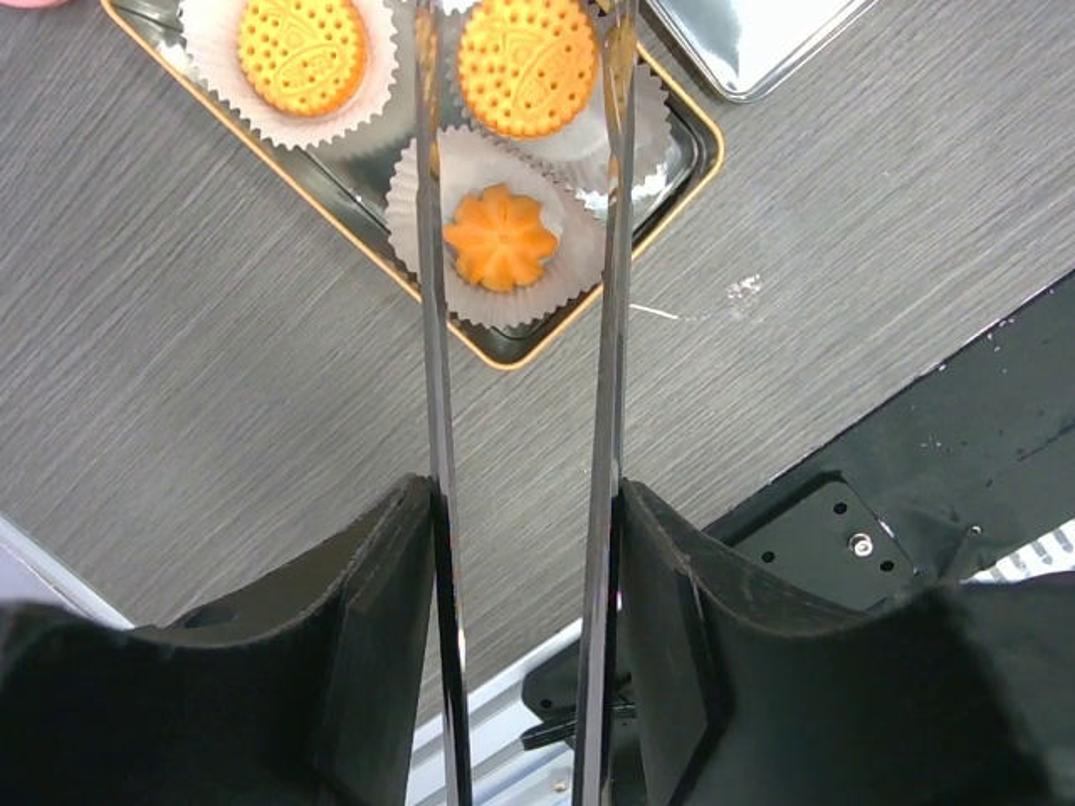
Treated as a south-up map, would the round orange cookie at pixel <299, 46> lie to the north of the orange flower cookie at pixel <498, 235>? no
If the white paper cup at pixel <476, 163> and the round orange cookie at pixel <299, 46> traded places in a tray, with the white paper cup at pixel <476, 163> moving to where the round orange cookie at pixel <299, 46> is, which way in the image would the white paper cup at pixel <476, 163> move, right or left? left
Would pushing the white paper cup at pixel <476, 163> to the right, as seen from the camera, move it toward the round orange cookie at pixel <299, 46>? no
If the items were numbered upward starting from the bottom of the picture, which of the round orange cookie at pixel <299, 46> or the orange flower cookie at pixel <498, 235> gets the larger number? the round orange cookie
